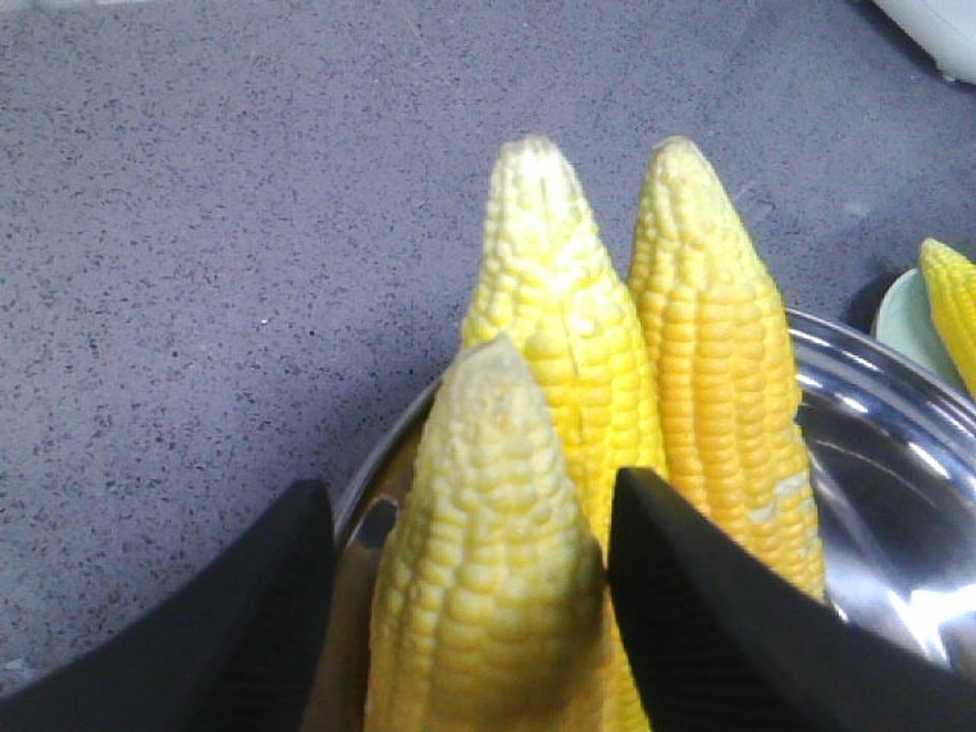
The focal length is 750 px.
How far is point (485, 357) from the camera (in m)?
0.119
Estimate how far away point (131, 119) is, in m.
0.368
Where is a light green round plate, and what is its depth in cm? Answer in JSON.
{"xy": [903, 324], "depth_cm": 44.4}
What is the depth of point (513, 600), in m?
0.120
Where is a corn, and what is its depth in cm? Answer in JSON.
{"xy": [485, 624], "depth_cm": 12.1}
